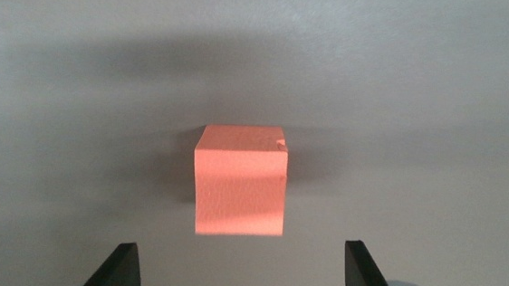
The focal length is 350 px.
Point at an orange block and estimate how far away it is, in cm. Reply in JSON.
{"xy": [243, 184], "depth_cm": 22.8}
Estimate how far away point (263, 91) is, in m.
0.28
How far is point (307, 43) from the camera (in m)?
0.27
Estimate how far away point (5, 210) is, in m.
0.29
